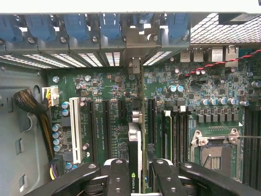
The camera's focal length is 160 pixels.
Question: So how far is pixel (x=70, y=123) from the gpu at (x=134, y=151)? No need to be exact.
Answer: 109 mm.

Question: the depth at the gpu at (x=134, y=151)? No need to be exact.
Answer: 145 mm.

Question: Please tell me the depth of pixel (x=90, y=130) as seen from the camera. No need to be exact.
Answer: 219 mm.

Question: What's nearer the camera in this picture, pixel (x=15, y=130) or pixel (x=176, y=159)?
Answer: Pixel (x=15, y=130).

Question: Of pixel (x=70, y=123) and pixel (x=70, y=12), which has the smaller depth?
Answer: Pixel (x=70, y=12).

